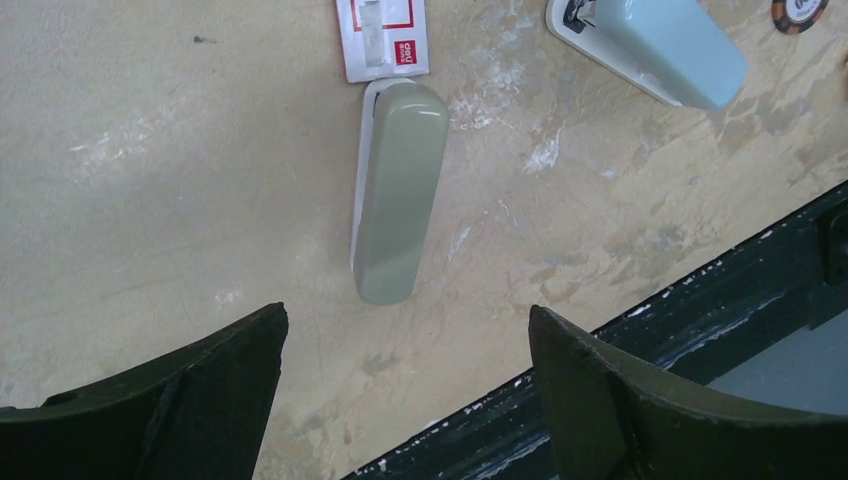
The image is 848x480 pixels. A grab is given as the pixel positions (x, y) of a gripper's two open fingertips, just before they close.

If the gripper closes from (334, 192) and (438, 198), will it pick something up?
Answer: Yes

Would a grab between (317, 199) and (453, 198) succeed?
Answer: Yes

